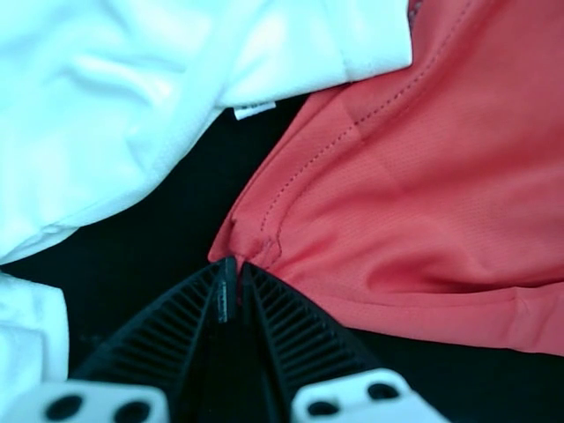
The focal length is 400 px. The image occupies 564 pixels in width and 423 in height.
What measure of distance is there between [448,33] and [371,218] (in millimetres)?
64

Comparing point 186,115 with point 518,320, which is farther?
point 518,320

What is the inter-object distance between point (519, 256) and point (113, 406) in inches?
5.93

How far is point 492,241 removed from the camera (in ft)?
0.501

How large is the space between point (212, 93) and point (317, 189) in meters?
0.048

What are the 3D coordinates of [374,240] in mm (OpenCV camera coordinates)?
(38, 13, 148)

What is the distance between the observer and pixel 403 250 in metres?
0.148

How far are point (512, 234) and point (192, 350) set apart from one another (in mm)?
127

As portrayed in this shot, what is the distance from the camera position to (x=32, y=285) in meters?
0.157

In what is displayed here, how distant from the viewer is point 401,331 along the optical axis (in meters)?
0.162

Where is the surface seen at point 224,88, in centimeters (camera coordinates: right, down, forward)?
(-1.4, -3.5, 12.0)

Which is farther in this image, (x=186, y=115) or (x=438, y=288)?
(x=438, y=288)

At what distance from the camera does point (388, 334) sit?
0.162m

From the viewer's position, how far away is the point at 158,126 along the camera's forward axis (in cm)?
12.0

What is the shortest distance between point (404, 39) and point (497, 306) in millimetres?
113

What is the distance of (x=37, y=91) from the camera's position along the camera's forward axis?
0.121 meters

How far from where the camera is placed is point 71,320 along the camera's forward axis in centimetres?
17.3

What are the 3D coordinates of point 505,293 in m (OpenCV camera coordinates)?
(0.093, 0.035, 0.161)

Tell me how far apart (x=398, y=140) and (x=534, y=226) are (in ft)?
0.218

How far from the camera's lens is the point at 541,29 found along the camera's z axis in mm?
125
